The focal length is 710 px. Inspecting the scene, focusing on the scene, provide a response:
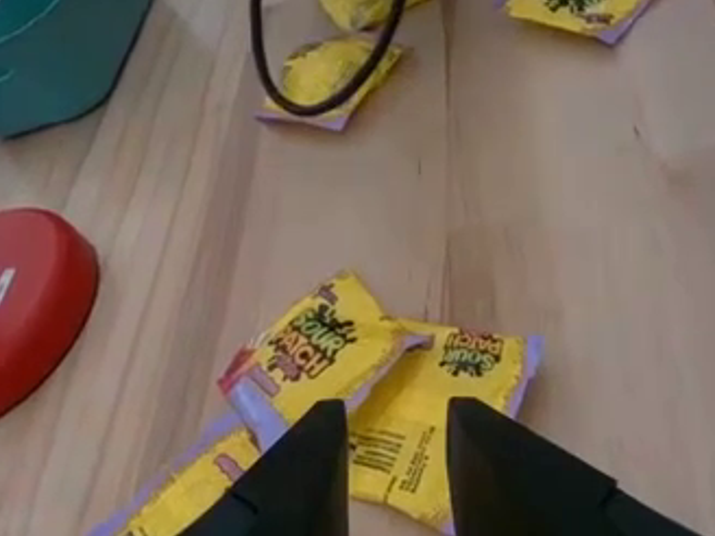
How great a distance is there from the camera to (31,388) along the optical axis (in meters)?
0.36

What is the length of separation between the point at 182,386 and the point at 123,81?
0.996ft

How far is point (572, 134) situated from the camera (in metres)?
0.34

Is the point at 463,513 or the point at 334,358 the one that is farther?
the point at 334,358

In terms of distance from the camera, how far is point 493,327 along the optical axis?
288mm

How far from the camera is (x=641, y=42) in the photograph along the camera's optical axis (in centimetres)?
36.3

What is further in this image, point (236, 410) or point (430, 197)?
point (430, 197)

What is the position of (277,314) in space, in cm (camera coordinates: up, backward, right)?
(-2.3, -33.3, -3.8)

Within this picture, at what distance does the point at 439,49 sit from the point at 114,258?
0.734ft

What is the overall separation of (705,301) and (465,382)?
9.3 centimetres

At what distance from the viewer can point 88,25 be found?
50.4cm

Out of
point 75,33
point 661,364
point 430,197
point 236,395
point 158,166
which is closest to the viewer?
point 661,364

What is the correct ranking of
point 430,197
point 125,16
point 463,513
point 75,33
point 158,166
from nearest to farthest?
point 463,513
point 430,197
point 158,166
point 75,33
point 125,16

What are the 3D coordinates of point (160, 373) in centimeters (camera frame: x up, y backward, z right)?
(-5.1, -33.6, -9.6)

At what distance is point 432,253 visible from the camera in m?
0.32

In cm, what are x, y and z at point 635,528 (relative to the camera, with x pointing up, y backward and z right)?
(-2.4, -6.5, 2.6)

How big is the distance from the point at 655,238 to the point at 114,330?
0.863ft

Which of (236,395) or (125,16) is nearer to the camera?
(236,395)

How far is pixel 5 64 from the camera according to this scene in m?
0.48

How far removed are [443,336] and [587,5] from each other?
0.21 meters

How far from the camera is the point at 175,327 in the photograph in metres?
0.35

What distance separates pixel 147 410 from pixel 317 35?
0.28 m

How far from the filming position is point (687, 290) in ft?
0.89
